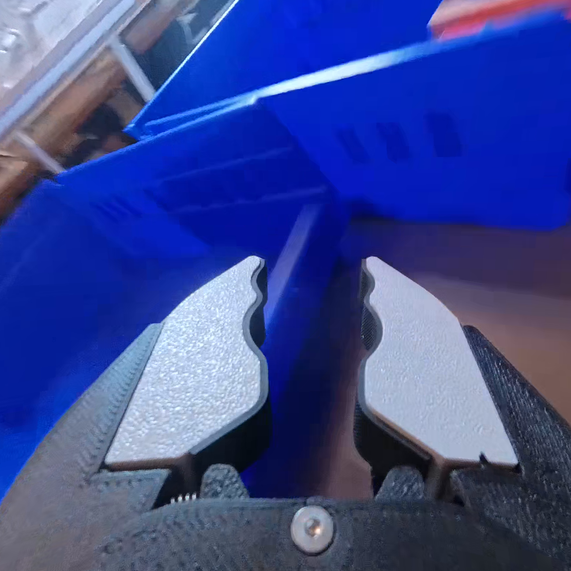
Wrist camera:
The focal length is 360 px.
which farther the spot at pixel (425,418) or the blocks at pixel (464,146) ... the blocks at pixel (464,146)
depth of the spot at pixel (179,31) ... 1.773 m
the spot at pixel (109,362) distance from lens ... 0.316 m
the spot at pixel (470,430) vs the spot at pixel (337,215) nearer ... the spot at pixel (470,430)
